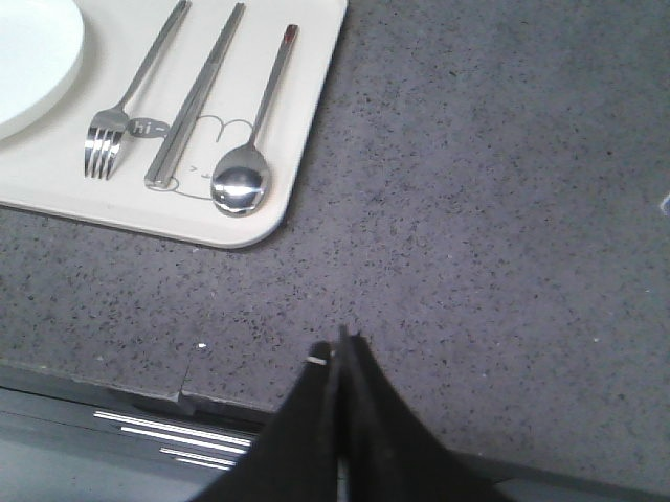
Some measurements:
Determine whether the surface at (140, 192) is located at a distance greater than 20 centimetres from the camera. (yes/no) yes
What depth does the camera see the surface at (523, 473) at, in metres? roughly 0.265 metres
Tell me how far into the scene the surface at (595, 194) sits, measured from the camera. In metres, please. roughly 0.345 metres
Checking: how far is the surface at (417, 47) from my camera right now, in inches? roughly 16.3 inches
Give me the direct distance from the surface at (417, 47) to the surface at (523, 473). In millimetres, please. roughly 313 millimetres
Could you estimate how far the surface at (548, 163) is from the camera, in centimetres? roughly 35.6 centimetres
